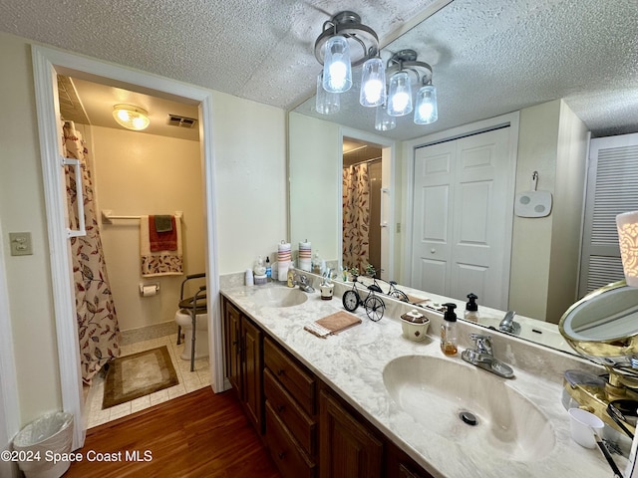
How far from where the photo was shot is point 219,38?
1204 mm

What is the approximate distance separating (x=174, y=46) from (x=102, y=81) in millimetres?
545

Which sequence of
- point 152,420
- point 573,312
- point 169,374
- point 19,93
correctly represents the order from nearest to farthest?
point 573,312
point 19,93
point 152,420
point 169,374

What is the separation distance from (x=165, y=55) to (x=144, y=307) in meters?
2.42

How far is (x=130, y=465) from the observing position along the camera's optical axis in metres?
1.32

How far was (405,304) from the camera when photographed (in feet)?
3.93

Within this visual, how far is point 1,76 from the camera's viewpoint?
118 centimetres

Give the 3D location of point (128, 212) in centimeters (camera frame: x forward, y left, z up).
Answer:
(255, 196, 27)

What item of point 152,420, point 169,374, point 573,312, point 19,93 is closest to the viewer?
point 573,312

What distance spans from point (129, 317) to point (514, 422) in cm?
318

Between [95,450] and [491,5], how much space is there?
2.83 meters

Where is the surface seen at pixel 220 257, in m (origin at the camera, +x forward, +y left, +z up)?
(1.82, 0.72, -0.13)

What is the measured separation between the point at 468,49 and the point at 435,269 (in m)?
0.95

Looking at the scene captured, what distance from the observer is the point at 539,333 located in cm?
86

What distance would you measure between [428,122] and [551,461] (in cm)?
122

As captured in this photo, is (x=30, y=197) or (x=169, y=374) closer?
(x=30, y=197)

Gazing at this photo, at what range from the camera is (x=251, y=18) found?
1.08m

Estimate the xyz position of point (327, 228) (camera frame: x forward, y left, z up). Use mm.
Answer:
(1924, -66, 81)

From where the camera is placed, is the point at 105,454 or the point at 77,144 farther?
the point at 77,144

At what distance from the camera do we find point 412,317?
3.47ft

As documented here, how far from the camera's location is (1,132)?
1.19 meters

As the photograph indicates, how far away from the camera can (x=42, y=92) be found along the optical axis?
1249 millimetres
